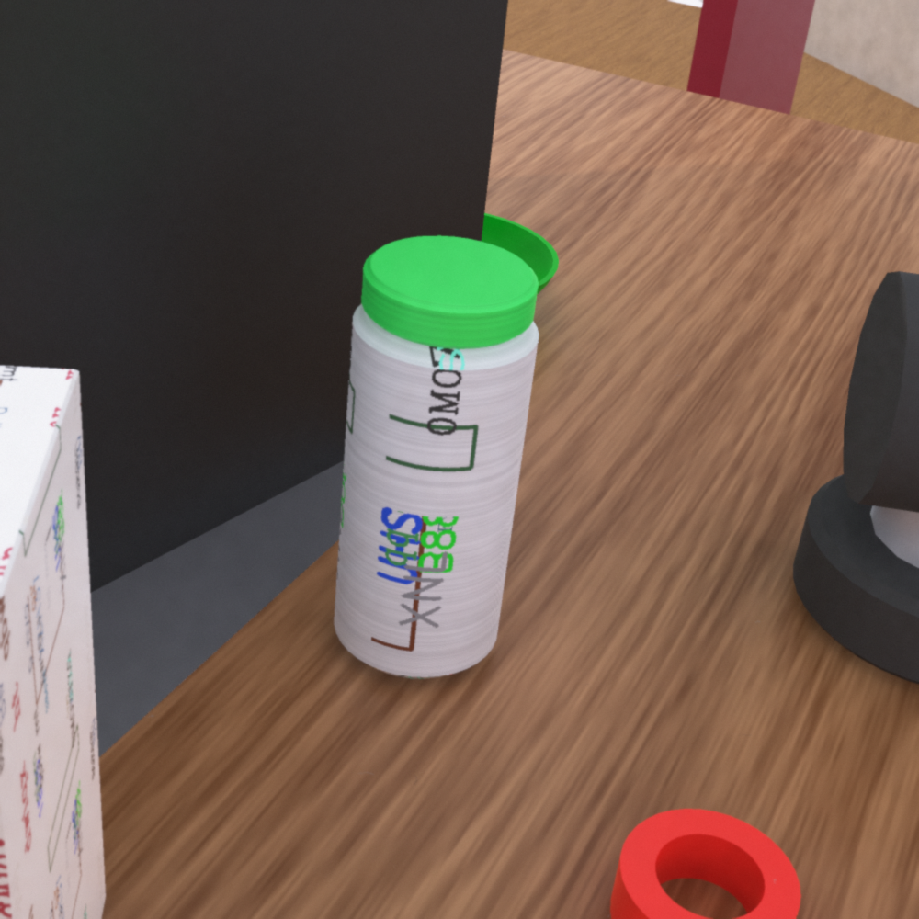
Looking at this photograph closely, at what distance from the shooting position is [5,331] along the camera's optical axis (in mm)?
447

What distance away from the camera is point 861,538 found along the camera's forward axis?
21.45 inches

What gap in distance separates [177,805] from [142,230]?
0.188 m

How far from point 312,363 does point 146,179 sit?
0.423 ft

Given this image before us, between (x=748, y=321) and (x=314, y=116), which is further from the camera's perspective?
(x=748, y=321)

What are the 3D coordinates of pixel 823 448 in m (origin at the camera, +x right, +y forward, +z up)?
(0.172, 0.673, 0.005)

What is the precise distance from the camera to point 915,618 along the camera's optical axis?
0.512 meters

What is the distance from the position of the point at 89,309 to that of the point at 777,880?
11.07 inches

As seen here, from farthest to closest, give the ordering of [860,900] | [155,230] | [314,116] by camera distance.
[314,116], [155,230], [860,900]

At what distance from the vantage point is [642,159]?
0.995 m

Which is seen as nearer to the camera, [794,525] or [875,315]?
[875,315]

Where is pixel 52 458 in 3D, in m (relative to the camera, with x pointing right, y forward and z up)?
(-0.083, 0.292, 0.000)

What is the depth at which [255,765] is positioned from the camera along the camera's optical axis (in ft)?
1.511

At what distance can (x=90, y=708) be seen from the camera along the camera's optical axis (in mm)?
362

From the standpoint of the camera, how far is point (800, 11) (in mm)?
1730

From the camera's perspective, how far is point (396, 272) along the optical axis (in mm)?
441

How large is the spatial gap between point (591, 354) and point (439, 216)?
15.6cm
